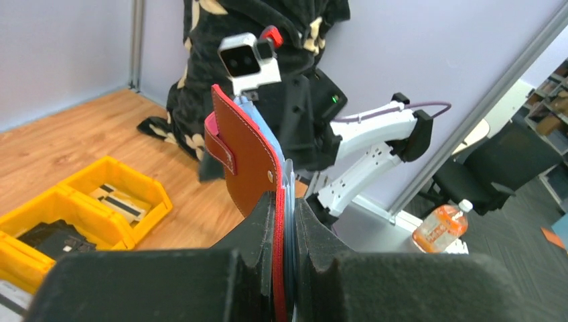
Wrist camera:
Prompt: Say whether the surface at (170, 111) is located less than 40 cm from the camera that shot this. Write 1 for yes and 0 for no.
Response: 0

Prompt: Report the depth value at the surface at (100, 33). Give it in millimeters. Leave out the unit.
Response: 824

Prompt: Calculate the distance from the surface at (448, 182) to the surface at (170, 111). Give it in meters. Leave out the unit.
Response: 2.125

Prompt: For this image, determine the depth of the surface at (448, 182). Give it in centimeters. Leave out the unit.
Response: 222.9

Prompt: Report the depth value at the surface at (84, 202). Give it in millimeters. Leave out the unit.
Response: 533

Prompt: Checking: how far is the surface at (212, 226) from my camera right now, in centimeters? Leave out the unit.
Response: 69.1

